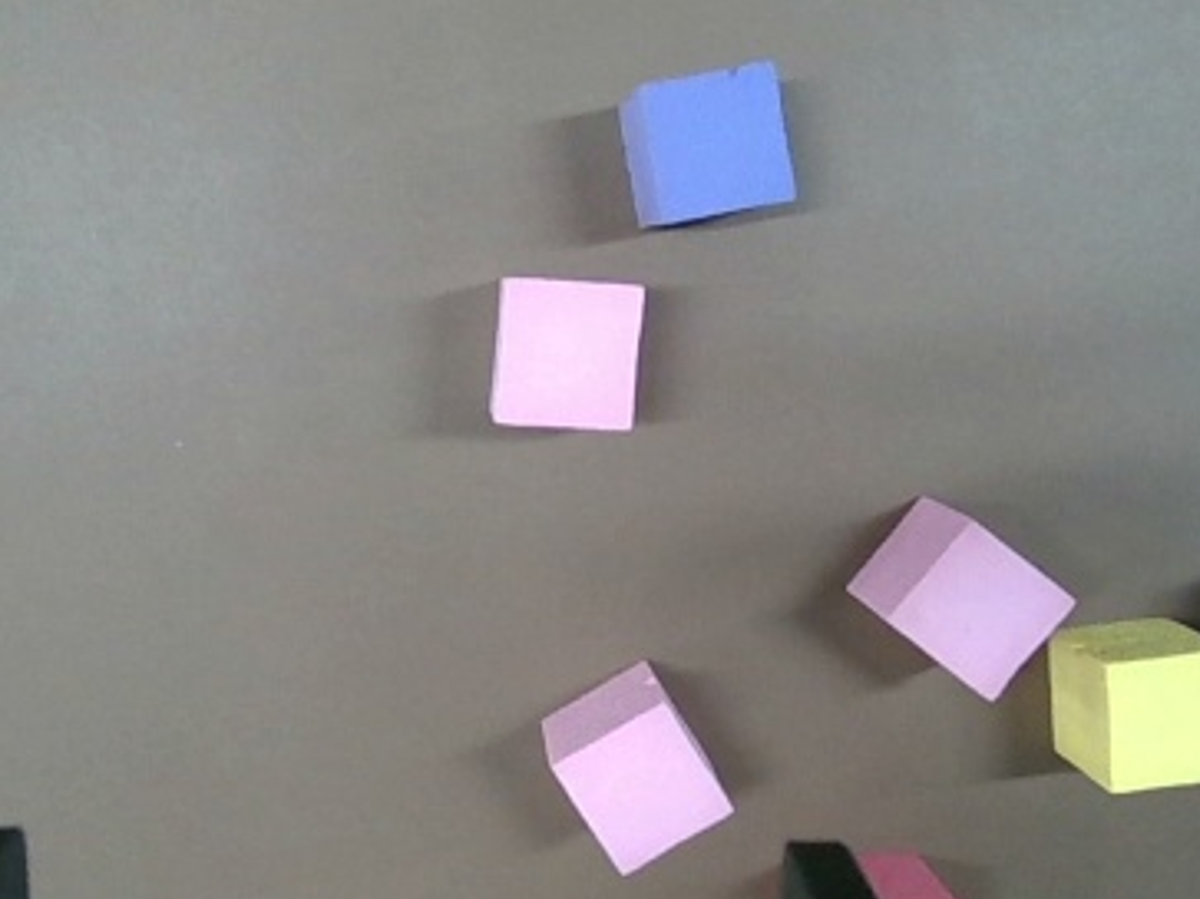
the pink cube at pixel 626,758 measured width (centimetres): 5.9
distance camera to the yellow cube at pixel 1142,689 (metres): 0.572
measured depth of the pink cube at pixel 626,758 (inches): 22.5
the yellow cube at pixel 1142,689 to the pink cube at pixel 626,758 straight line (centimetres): 23.4
